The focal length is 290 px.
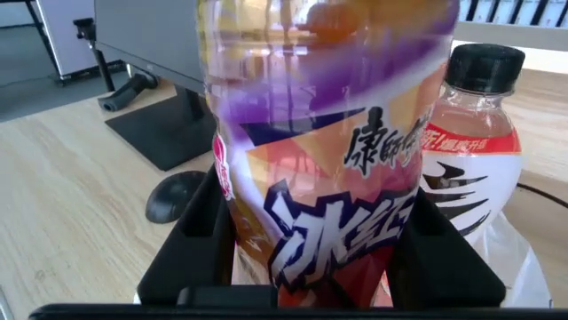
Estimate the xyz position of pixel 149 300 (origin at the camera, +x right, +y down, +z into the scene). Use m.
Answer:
(-0.030, 0.031, 0.066)

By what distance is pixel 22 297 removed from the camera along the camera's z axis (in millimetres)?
260

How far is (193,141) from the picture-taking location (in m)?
0.45

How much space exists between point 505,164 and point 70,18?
1.06 m

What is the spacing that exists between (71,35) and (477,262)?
1086 mm

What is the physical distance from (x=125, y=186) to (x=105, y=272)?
0.439 ft

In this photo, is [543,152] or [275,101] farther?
[543,152]

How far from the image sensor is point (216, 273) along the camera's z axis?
7.2 centimetres

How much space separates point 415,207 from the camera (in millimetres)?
91

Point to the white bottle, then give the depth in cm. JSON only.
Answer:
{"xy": [469, 152], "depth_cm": 12.6}

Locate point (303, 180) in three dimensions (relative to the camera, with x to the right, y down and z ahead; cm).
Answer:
(0.4, 0.4, 6.7)

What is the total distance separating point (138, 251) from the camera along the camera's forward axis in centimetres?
29.6

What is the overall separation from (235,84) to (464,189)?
11.6cm

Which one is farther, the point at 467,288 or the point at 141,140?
the point at 141,140

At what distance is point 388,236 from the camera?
8.1cm

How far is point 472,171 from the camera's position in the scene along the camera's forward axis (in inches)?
4.99

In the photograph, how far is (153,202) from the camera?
1.074 feet

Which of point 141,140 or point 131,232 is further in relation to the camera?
point 141,140
